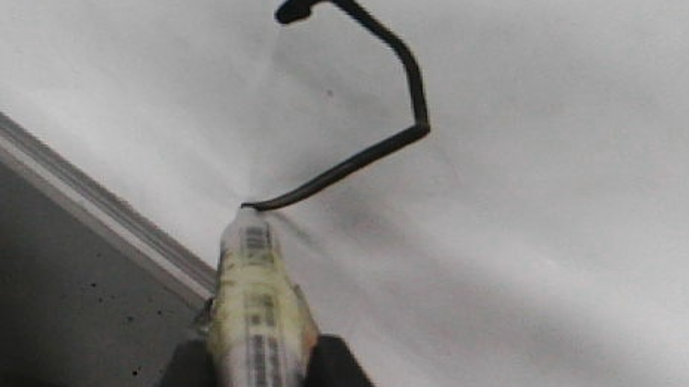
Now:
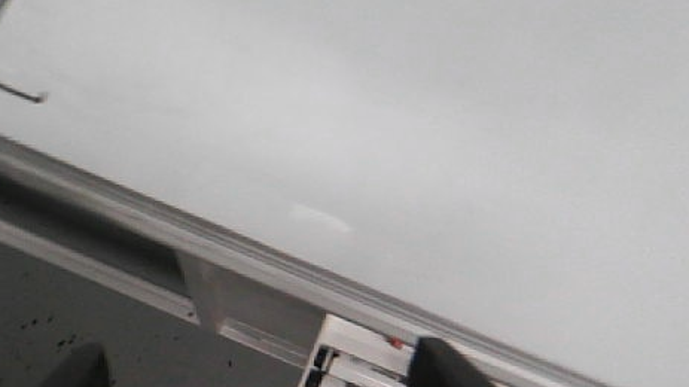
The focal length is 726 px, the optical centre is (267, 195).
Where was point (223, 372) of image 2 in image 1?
hidden
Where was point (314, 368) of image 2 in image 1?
out of view
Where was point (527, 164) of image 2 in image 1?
out of view
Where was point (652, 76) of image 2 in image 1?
out of view
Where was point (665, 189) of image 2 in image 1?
out of view
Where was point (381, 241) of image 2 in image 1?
out of view
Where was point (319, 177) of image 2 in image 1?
out of view
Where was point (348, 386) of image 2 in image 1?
out of view
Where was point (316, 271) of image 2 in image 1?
out of view
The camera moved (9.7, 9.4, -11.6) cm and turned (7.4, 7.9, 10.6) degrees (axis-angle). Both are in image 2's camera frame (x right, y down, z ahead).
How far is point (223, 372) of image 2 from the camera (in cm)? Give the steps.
Same point in image 1: hidden, so can't triangulate
Depth by eye: about 116.1 cm
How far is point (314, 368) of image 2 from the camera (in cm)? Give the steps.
Same point in image 1: out of view, so can't triangulate
Depth by eye: about 44.9 cm
